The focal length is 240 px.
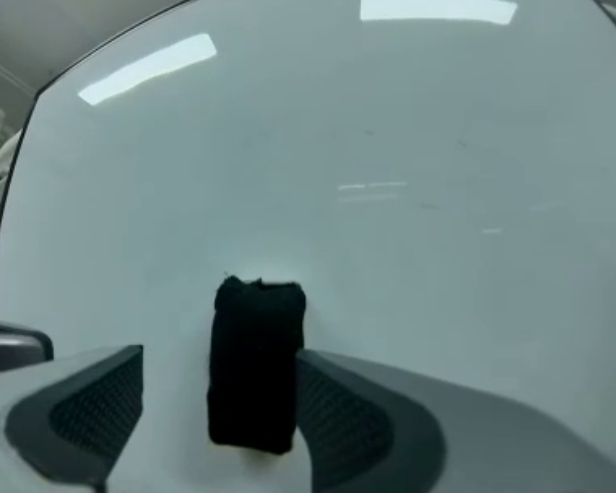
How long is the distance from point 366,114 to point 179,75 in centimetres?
22.6

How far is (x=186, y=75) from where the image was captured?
0.231 m

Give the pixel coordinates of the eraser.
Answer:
(255, 362)

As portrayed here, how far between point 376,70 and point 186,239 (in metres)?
0.240

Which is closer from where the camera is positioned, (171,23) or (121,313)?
(121,313)

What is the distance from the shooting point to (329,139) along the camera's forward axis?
20.1 centimetres

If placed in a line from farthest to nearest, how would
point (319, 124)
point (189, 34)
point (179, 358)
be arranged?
1. point (189, 34)
2. point (319, 124)
3. point (179, 358)

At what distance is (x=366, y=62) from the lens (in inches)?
8.44

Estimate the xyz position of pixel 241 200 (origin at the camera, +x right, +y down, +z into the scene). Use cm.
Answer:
(-5.4, -3.8, 19.6)

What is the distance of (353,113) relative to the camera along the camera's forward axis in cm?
20.4

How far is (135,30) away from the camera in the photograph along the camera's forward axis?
274 mm

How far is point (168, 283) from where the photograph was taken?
18.6 centimetres

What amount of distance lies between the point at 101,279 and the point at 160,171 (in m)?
0.130

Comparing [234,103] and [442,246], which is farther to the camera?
[234,103]

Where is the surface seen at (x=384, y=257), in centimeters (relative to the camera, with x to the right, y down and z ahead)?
(5.5, 0.8, 18.1)

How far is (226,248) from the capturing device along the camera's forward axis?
189 millimetres

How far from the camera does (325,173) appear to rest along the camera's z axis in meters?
0.195

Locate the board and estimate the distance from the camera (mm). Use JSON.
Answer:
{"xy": [442, 174], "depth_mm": 190}

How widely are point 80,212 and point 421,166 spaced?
14.12 inches
